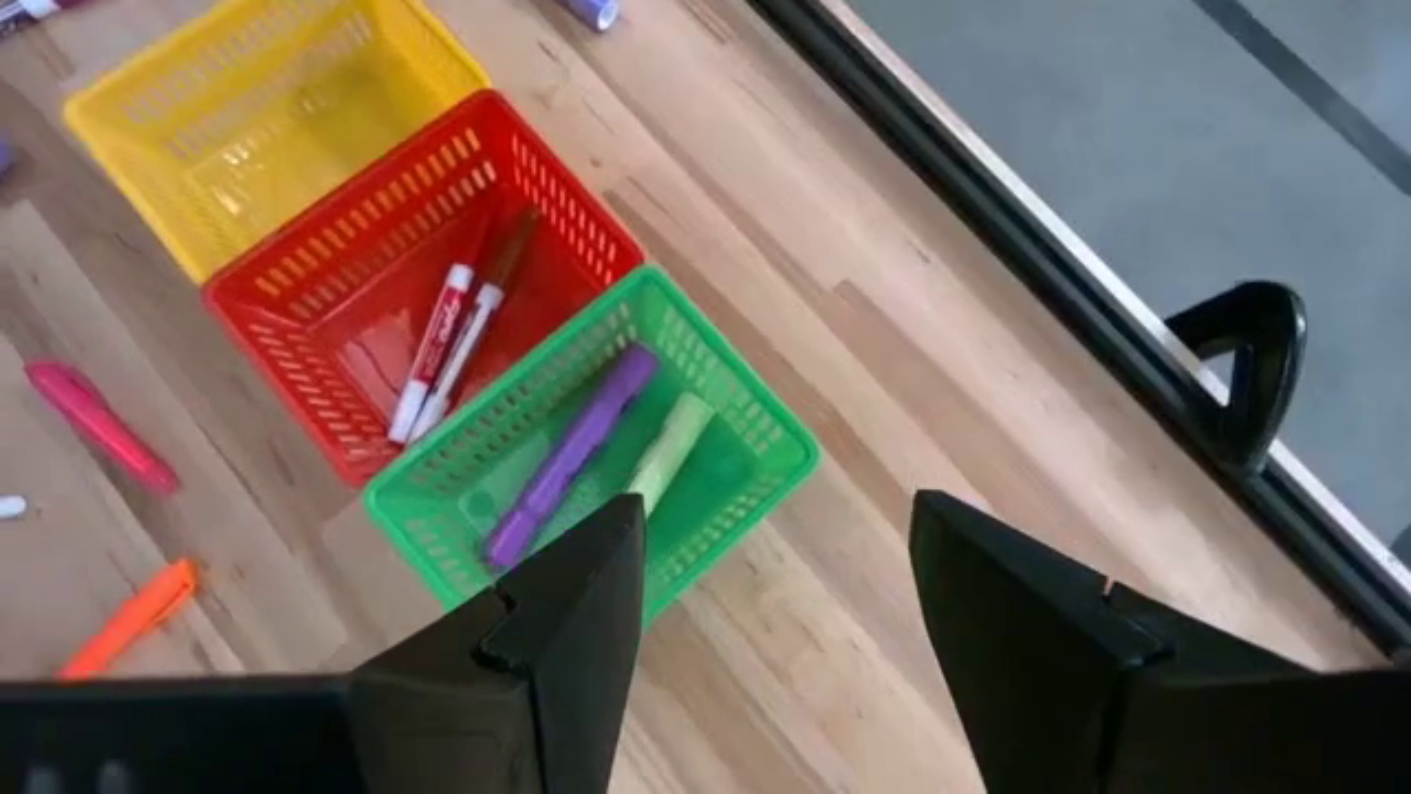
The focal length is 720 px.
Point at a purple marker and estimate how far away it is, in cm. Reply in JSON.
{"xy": [516, 530], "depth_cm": 31.6}
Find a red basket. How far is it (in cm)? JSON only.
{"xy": [320, 301], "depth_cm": 33.7}
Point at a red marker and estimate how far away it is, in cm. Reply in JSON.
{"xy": [448, 309], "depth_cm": 34.1}
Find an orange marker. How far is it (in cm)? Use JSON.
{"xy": [168, 592], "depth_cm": 31.3}
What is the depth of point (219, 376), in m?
0.341
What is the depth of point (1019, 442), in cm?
35.6
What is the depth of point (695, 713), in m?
0.321
